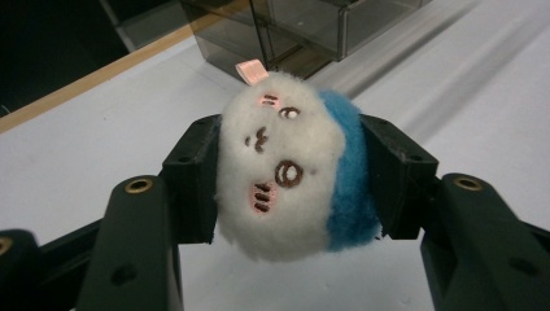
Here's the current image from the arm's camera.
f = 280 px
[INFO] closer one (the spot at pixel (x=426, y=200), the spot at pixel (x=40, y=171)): The spot at pixel (x=426, y=200).
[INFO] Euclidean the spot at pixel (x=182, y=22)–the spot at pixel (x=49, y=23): 57.3 cm.
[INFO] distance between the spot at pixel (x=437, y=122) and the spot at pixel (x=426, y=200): 15.5 cm.
